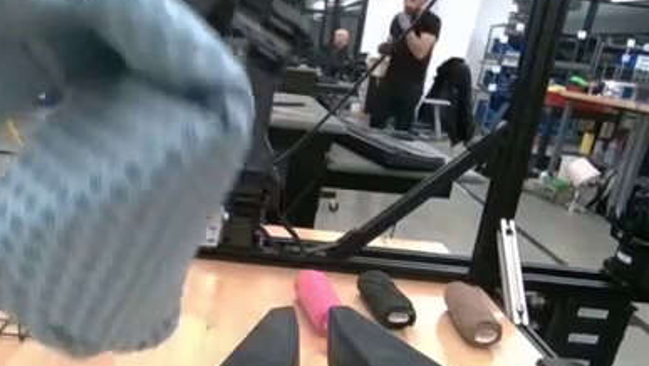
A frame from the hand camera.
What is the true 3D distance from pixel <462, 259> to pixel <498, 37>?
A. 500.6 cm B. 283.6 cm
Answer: A
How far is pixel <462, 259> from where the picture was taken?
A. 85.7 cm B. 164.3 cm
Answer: A
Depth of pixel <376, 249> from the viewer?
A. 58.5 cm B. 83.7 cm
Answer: B
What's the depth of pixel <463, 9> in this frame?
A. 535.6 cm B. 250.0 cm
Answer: A
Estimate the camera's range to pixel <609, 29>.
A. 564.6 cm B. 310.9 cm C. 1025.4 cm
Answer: A
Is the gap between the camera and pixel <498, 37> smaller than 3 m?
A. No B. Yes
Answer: A
